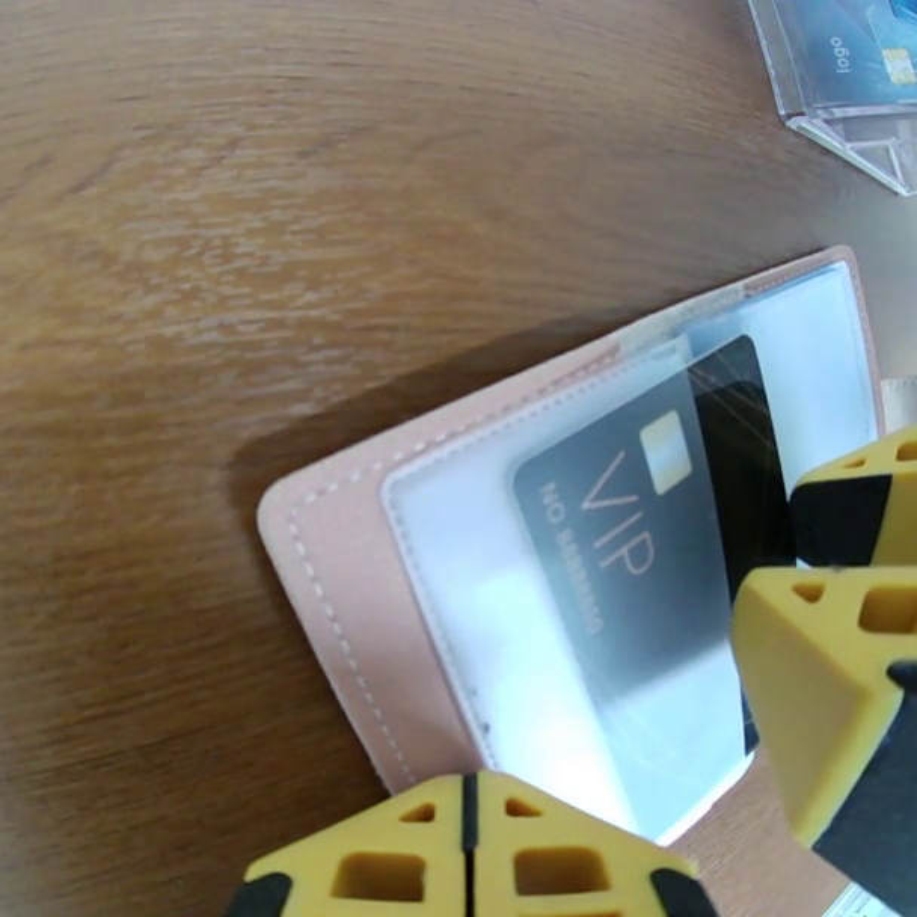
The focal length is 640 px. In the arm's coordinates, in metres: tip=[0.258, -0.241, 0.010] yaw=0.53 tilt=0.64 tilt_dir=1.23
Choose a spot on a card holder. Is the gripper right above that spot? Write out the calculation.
Card holder: pixel (424, 584)
Spot straight below the gripper: (494, 786)
Offset right in the picture ≈ -0.010 m
Offset up in the picture ≈ 0.034 m
Picture right, in the arm's axes = (cos(yaw), sin(yaw)) = (cos(0.53), sin(0.53)) = (0.863, 0.506)
Picture up, in the arm's axes = (-sin(yaw), cos(yaw)) = (-0.506, 0.863)
Move = offset right * picture right + offset up * picture up = -0.010 * (0.863, 0.506) + 0.034 * (-0.506, 0.863) = (-0.026, 0.024) m
New position = tip + move = (0.258, -0.241) + (-0.026, 0.024) = (0.232, -0.217) m
Length of the move = sqrt((-0.026)^2 + 0.024^2) = 0.035 m
Lined up (within 0.02 m)? 0.035 >= 0.02, so no
